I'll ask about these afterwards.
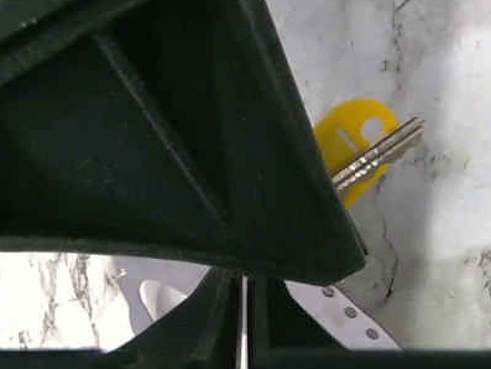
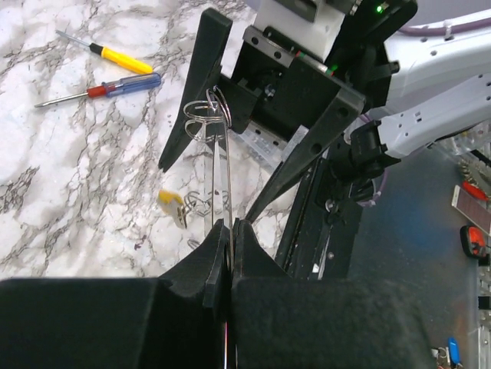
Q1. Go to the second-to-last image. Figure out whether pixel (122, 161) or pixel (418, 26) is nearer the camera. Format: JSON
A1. {"estimate": "pixel (122, 161)"}

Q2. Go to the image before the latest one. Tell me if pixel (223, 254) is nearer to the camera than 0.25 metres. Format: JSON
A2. {"estimate": true}

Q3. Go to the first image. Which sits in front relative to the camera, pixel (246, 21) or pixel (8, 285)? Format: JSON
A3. {"estimate": "pixel (246, 21)"}

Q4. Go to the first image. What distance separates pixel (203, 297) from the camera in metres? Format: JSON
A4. {"estimate_m": 0.104}

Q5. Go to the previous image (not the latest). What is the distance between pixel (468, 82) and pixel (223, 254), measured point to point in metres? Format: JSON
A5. {"estimate_m": 0.108}

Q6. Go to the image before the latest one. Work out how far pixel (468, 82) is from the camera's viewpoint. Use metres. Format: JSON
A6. {"estimate_m": 0.158}

